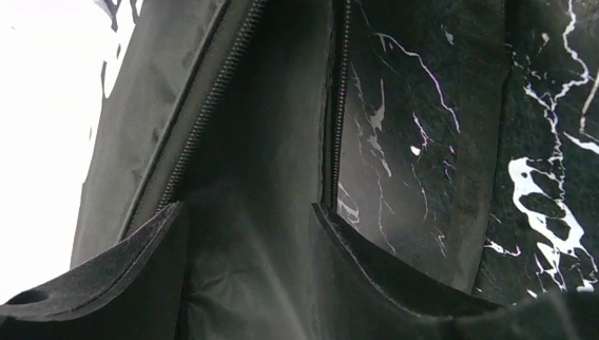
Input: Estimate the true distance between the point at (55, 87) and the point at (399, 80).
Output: They're about 56.2 centimetres apart.
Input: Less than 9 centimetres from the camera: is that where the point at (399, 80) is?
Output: Nope
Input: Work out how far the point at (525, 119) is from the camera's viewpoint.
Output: Roughly 16.8 centimetres from the viewpoint.
